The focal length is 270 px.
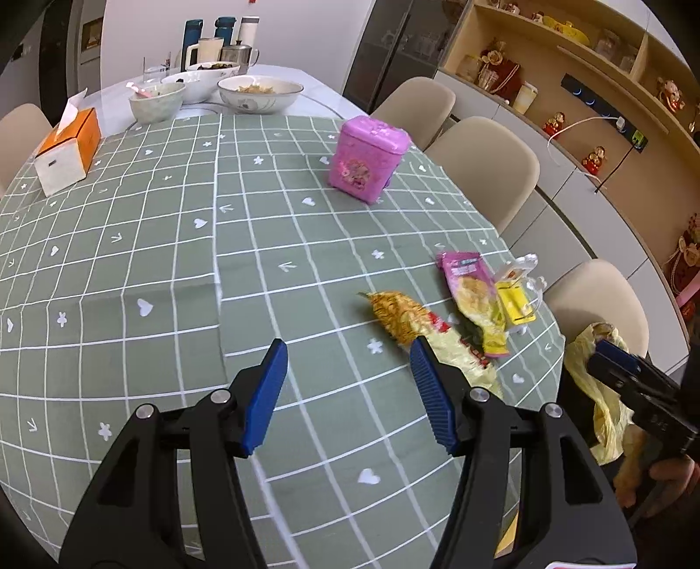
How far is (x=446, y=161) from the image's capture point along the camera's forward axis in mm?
881

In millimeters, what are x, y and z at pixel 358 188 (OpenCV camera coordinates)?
(13, -113, 325)

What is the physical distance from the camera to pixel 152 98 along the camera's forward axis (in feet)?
0.942

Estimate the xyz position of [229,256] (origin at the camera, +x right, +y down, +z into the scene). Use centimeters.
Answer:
(-11.0, -2.1, 23.2)

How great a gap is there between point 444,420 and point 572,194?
41.06 inches

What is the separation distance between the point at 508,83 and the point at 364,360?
149.8cm

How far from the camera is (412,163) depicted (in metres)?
0.471

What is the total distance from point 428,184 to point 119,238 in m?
0.459

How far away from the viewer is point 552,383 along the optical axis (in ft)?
0.826

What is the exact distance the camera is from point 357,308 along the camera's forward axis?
241 mm

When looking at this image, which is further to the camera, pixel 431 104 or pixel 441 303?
pixel 431 104

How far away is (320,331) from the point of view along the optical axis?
21.7 centimetres

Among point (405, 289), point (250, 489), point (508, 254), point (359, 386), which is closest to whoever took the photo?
point (250, 489)

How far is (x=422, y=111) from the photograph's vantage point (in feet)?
3.340

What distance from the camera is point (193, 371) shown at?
16.4 cm

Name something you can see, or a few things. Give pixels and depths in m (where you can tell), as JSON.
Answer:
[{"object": "green checked table", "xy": [131, 272], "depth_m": 0.187}, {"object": "pink-and-yellow snack bag", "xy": [475, 293], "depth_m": 0.277}, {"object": "yellow-and-clear packet", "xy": [516, 298]}, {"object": "pink tin", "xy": [368, 160], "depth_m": 0.291}, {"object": "chairs", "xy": [486, 166], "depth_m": 0.783}, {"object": "orange-and-white tissue box", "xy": [68, 153]}]

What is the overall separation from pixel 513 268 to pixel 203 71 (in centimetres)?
76.2
